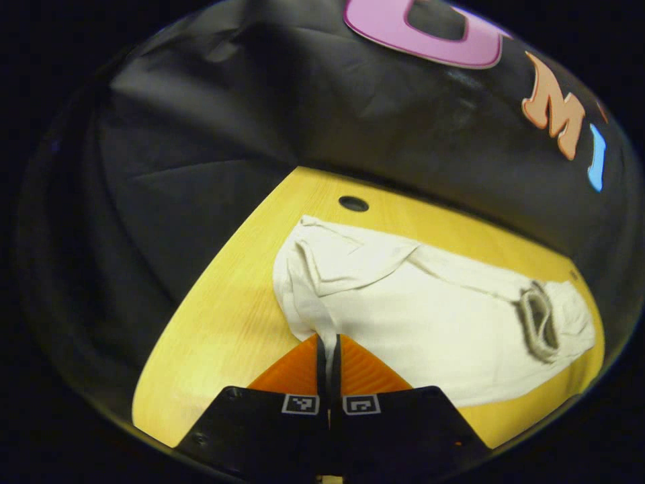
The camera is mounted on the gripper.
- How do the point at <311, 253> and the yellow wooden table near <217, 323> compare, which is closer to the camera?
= yellow wooden table near <217, 323>
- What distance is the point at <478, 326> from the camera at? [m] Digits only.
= 0.171
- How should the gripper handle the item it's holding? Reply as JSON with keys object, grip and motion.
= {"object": "white cloth", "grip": "firm pinch on the fabric edge", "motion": "move slowly to avoid dragging or bunching it"}
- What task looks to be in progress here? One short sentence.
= The gripper seems to be folding or straightening a piece of white fabric on a table.
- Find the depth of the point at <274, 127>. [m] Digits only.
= 0.371
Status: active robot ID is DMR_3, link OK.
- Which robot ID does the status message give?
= DMR_3
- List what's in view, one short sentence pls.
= There's a white cloth on a yellow wooden table, a black sheet with colourful letters behind it, and a gripper with orange and black fingers.
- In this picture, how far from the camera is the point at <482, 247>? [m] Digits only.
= 0.335
